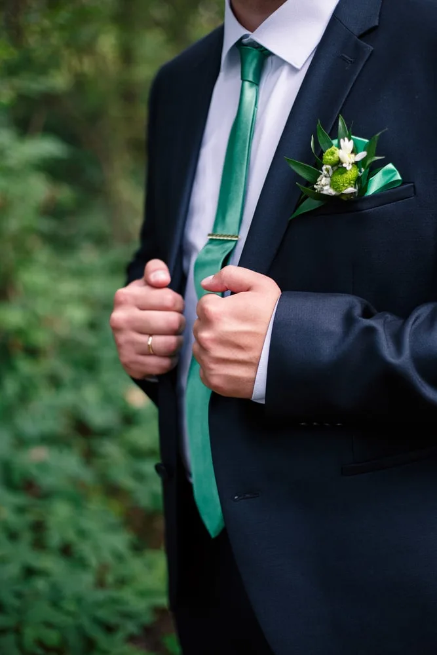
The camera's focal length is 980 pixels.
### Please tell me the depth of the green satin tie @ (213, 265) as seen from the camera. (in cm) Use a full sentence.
Measured from the camera, the green satin tie @ (213, 265) is 88.7 centimeters away.

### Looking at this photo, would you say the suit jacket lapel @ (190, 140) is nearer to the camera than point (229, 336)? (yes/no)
No.

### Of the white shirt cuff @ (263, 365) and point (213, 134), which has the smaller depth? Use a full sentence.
The white shirt cuff @ (263, 365) and point (213, 134) differ in depth, and the closer of them is the white shirt cuff @ (263, 365).

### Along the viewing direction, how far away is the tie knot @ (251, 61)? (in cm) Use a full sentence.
The tie knot @ (251, 61) appears at a camera distance of 89.0 centimeters.

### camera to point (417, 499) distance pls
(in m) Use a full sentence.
The distance from the camera to point (417, 499) is 0.834 meters.

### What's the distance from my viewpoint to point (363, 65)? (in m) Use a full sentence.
The camera sees point (363, 65) at a depth of 0.832 meters.

